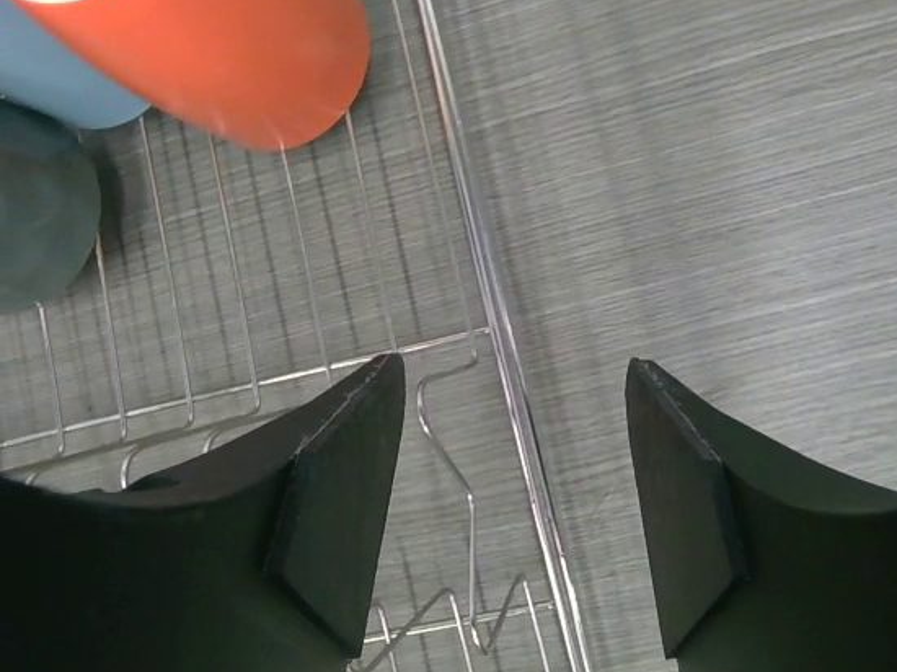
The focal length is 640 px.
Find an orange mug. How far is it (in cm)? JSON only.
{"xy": [212, 10], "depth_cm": 17.1}
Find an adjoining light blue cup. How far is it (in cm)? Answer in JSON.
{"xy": [44, 77], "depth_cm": 21.5}
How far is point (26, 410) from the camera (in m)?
0.298
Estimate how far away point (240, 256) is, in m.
0.288
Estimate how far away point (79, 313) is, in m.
0.296
